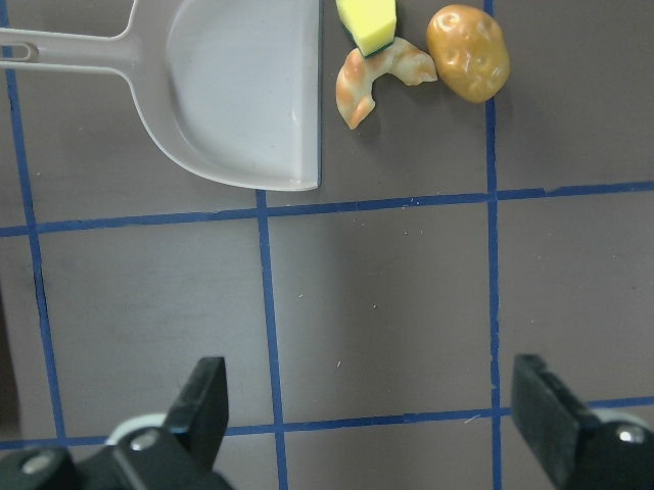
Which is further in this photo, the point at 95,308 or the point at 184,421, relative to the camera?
the point at 95,308

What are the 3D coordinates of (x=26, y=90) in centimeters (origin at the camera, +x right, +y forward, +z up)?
(-31.0, 47.6, 15.4)

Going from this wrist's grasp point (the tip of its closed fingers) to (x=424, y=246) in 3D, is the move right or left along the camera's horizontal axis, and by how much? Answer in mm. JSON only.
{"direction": "right", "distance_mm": 82}

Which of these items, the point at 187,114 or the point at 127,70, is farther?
the point at 187,114

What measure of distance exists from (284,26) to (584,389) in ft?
1.634

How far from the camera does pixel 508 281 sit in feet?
1.664

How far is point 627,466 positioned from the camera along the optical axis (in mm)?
84

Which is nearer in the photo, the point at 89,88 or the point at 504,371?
the point at 89,88

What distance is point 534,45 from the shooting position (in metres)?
0.476

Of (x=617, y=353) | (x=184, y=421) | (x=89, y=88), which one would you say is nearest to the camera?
(x=184, y=421)

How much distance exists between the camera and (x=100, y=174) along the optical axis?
48.8 cm

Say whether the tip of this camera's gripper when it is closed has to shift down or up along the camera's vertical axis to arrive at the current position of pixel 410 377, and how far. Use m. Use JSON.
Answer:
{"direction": "down", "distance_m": 0.107}

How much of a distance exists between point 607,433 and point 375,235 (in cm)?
40.5

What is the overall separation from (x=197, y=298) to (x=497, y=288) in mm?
318

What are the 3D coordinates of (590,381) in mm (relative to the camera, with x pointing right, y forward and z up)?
(280, 523, -151)

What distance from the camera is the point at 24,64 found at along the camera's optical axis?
388 mm

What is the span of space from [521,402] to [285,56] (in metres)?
0.421

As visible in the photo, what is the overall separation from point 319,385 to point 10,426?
34.4 cm

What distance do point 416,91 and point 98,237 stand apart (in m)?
0.360

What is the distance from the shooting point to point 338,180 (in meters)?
0.492

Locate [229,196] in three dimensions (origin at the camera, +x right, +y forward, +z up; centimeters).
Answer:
(-10.9, 49.3, 4.9)

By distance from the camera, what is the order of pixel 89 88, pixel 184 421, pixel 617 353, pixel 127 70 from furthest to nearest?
pixel 617 353 > pixel 89 88 > pixel 127 70 > pixel 184 421

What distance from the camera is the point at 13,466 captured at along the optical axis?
0.288 ft

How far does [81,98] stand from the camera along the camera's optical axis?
0.478m

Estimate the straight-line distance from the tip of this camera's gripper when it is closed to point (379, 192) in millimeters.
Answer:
349

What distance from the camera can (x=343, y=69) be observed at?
0.450 meters

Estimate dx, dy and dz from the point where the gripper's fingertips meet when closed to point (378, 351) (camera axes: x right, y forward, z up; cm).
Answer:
(3.5, 35.7, -7.8)
